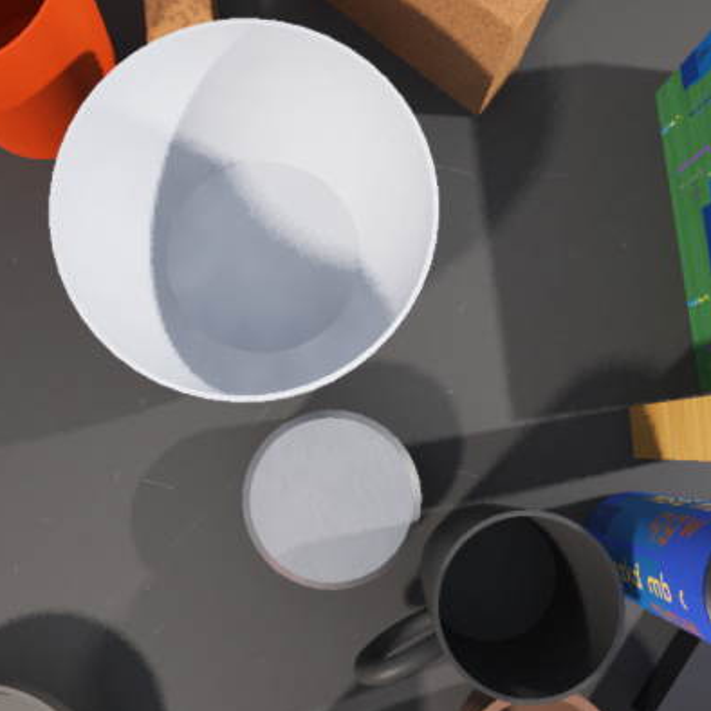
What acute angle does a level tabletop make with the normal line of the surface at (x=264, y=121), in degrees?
29°
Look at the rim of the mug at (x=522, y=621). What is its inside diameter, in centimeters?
7.3 cm
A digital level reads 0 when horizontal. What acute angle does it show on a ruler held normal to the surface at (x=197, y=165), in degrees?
34°
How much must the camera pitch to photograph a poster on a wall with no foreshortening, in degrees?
83°
